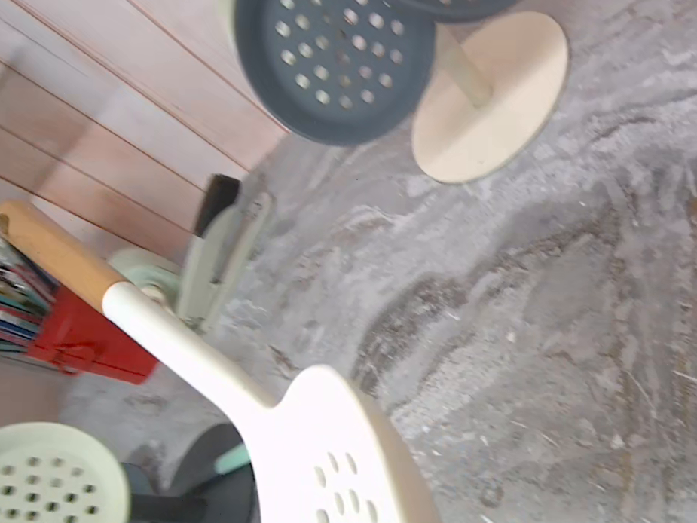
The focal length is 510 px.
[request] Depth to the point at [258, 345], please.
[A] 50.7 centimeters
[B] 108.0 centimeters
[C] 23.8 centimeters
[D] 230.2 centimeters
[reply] A
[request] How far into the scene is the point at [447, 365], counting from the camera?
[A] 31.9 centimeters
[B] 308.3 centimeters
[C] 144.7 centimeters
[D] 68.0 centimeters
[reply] A
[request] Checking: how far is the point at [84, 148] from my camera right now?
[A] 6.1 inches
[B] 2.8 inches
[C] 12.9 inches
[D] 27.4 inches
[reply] D
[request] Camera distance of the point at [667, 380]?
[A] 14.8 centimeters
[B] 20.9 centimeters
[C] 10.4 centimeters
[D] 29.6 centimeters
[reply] B
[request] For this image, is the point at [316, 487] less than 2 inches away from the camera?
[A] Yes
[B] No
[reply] B
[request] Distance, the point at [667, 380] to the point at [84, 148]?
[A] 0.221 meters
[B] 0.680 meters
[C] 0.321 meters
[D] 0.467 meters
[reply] B
